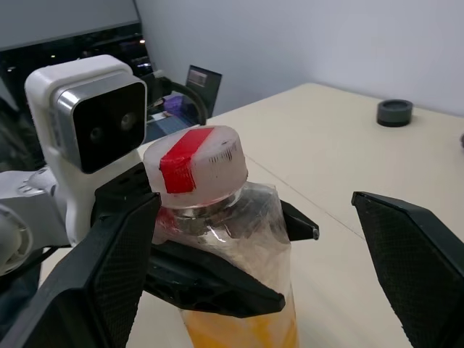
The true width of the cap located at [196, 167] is 3.9 cm.
